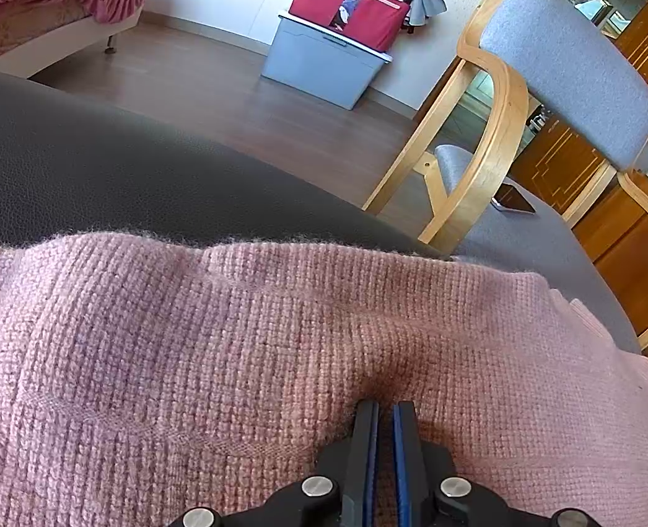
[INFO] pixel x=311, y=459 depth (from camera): 94 mm
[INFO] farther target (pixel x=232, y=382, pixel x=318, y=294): pixel x=318, y=294
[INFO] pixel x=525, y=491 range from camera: 109 mm
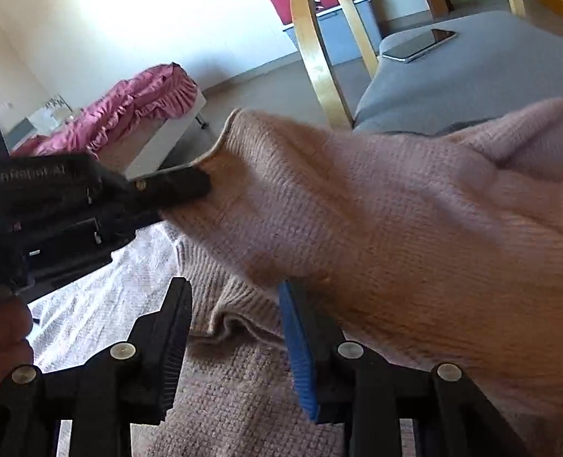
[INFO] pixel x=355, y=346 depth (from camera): 84 mm
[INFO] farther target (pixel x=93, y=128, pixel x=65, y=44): pixel x=65, y=44
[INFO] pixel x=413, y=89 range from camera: 473 mm
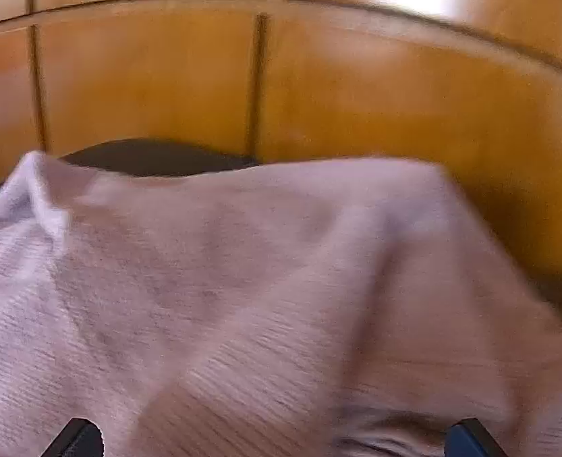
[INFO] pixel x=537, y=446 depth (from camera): 138 mm
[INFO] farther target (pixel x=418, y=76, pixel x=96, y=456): pixel x=418, y=76
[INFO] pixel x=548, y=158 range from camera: 338 mm
